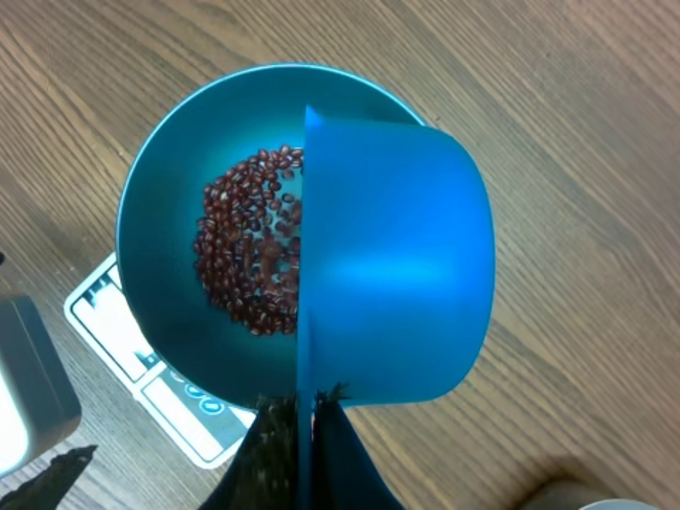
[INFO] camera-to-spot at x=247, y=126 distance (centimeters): 25
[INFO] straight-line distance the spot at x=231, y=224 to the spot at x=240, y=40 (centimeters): 14
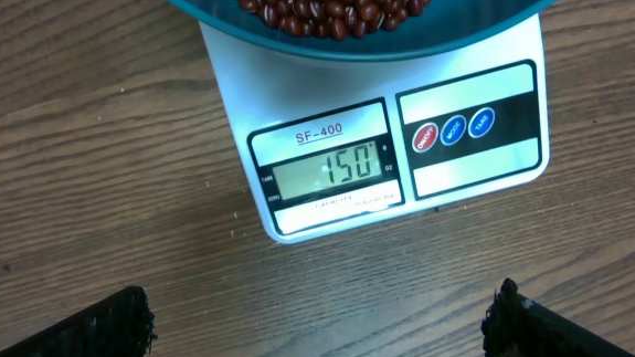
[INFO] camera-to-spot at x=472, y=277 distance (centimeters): 21
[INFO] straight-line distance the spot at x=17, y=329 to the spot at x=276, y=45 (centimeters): 24
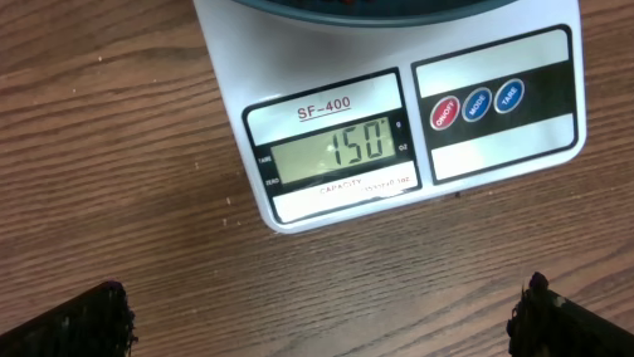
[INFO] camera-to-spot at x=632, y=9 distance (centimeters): 18
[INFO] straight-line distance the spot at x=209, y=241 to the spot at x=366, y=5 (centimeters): 14
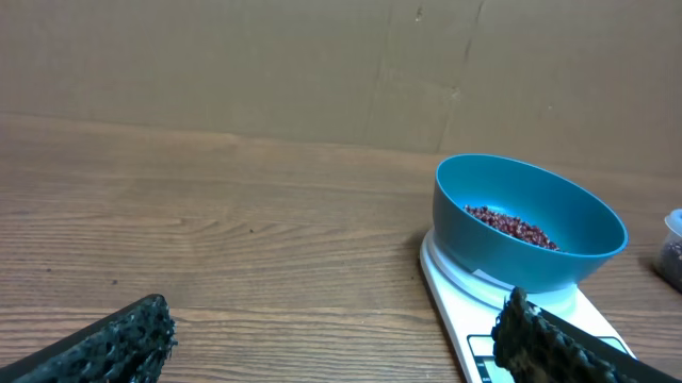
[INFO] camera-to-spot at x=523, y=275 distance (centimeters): 27
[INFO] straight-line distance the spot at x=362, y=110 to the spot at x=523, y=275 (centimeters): 40
